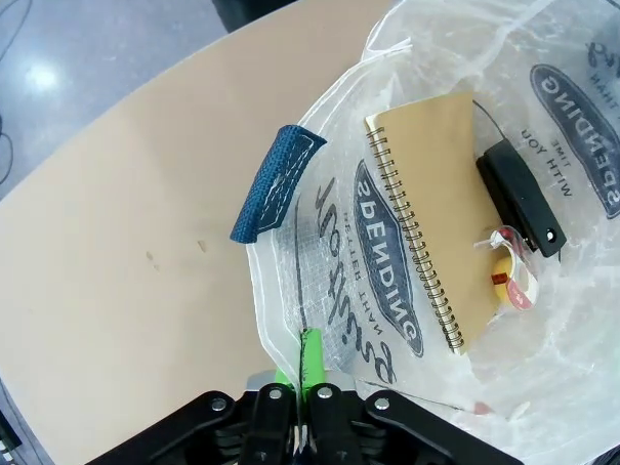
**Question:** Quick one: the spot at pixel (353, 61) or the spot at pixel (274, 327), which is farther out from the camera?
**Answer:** The spot at pixel (353, 61) is deeper.

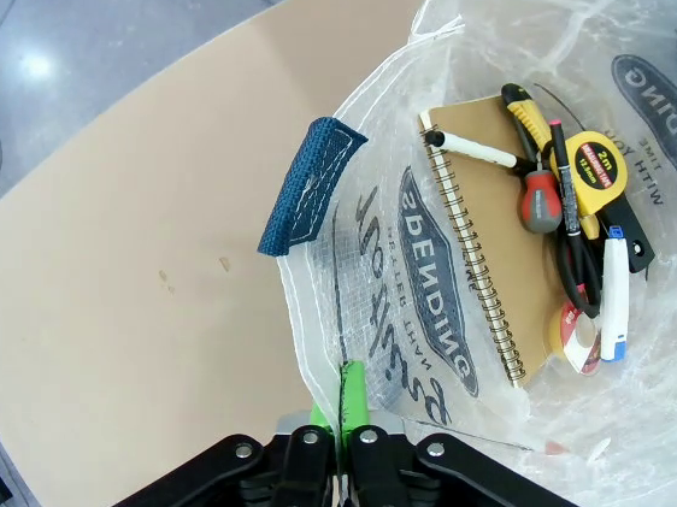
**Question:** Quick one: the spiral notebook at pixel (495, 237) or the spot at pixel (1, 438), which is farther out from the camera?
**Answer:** The spot at pixel (1, 438) is deeper.

